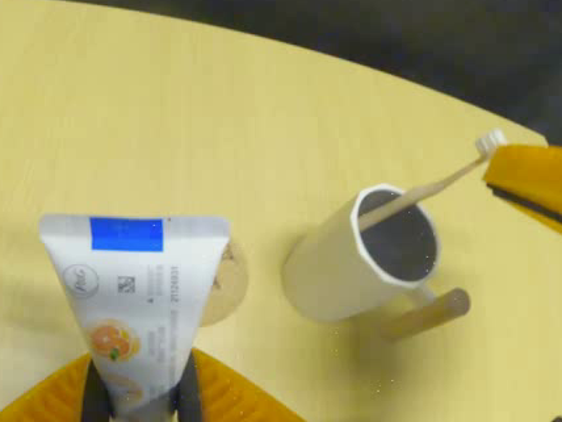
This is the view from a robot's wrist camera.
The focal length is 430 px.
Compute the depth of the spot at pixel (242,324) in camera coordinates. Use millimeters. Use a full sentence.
From the lens, the spot at pixel (242,324) is about 302 millimeters away.
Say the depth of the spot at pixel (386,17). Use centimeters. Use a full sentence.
In this image, the depth of the spot at pixel (386,17) is roughly 59.2 centimeters.
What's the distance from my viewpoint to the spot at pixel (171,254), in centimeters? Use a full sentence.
The spot at pixel (171,254) sits 8.2 centimeters from the camera.
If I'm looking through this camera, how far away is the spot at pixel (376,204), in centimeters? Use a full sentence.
The estimated depth of the spot at pixel (376,204) from the camera is 29.7 centimeters.
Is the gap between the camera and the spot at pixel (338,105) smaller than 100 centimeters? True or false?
True.
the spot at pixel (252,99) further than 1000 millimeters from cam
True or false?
False.
